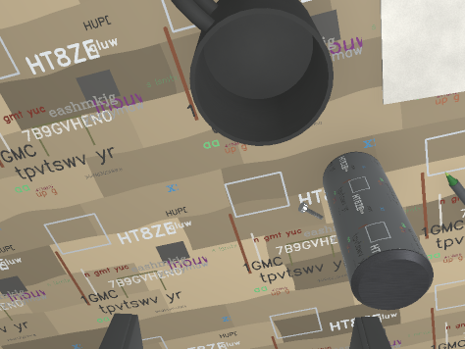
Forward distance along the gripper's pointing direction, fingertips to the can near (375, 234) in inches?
About 6.6 in.
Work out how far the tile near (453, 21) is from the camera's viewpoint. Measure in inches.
About 13.3 in.
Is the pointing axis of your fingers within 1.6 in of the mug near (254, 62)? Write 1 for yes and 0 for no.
1
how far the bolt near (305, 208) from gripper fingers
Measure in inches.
About 12.5 in.
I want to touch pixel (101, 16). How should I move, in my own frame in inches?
4.3 in left, 0.3 in up, 10.9 in forward.
